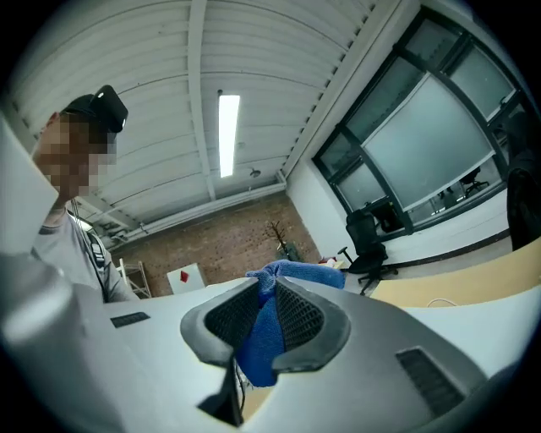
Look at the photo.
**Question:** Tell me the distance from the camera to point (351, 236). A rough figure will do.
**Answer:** 2.0 m.

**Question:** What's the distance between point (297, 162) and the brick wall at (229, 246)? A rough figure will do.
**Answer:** 2.5 m.

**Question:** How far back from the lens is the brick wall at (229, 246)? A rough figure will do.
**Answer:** 2.7 m.

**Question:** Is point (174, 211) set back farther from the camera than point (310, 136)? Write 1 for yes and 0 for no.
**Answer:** 1

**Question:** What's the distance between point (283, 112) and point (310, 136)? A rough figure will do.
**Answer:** 0.8 m.

